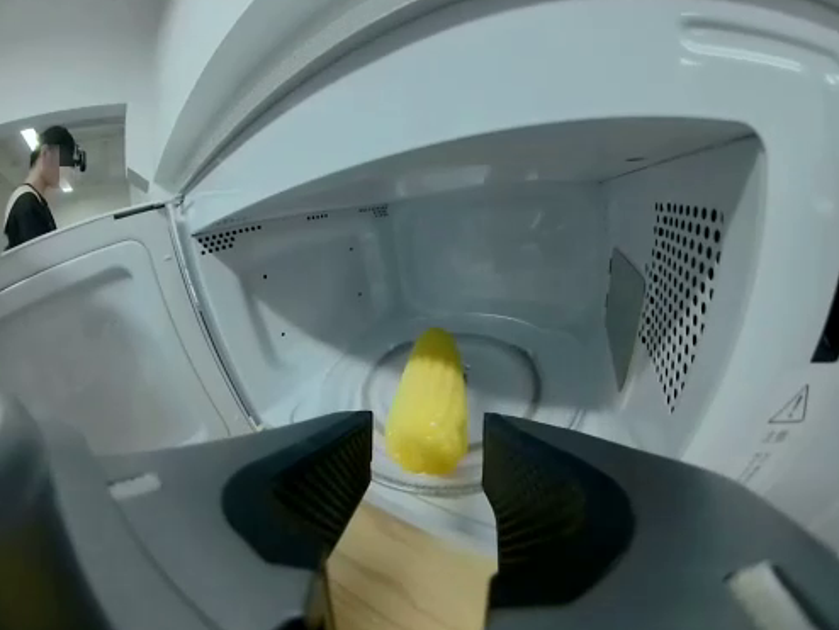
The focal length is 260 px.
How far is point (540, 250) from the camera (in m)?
0.287
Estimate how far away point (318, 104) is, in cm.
6.1
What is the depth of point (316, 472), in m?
0.060
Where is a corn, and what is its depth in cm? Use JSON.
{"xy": [427, 420], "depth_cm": 14.1}
